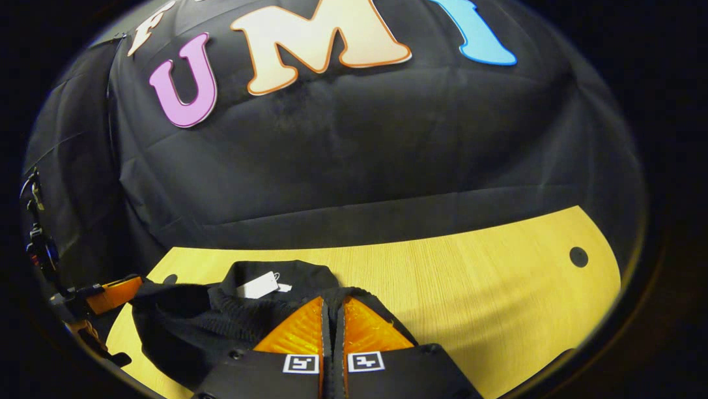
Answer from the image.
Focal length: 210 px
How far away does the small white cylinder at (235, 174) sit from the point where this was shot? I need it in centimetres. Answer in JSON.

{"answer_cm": null}

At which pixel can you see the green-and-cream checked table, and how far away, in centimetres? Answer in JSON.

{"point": null, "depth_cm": null}

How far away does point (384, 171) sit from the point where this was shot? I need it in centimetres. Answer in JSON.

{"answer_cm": 50.1}

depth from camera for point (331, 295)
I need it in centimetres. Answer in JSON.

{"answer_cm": 13.0}

